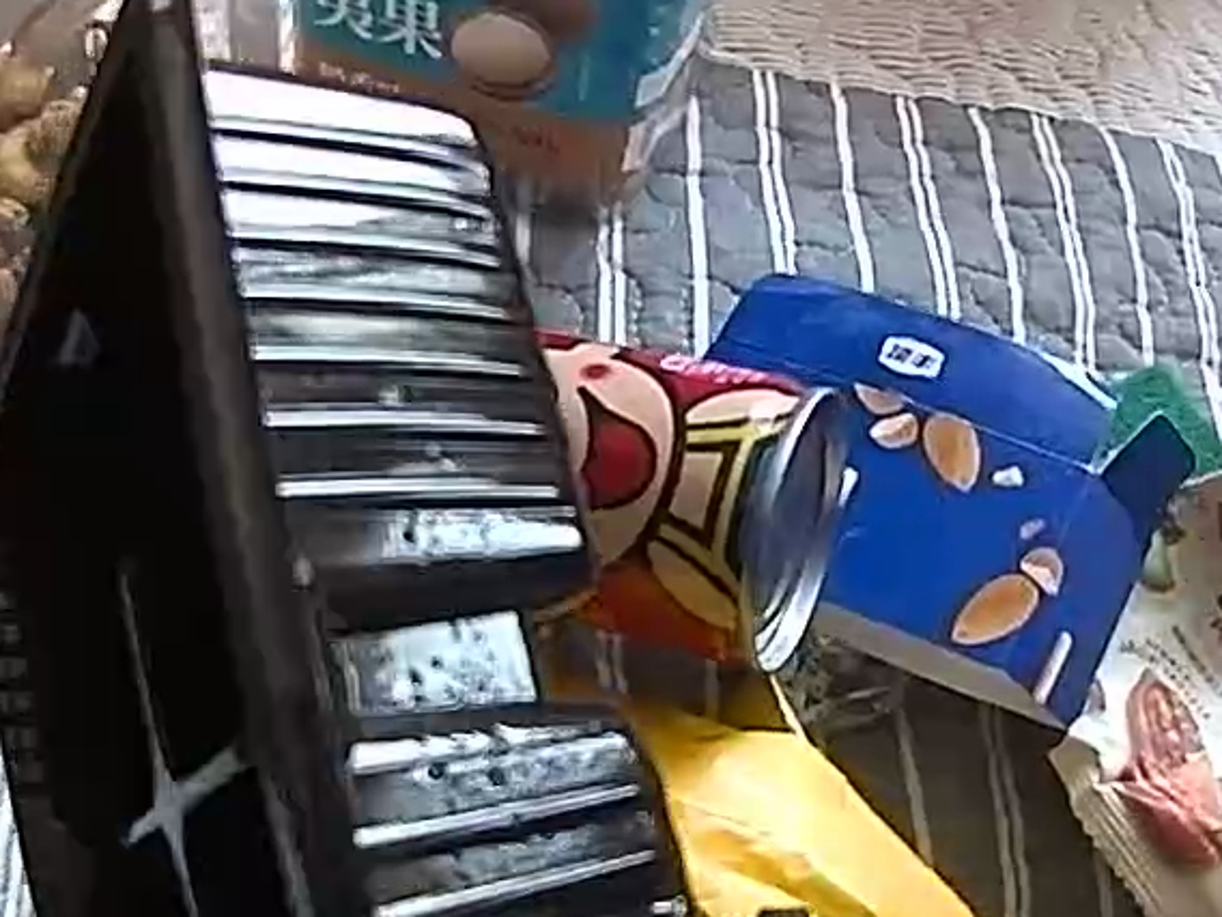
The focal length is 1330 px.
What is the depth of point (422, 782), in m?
0.087
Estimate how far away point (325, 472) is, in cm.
8.9
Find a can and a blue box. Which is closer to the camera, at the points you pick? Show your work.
Can: at (713, 474), depth ~ 21.2 cm
Blue box: at (988, 554), depth ~ 24.7 cm
Depths: 21.2 < 24.7
Closer: can
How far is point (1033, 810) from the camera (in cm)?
27.2
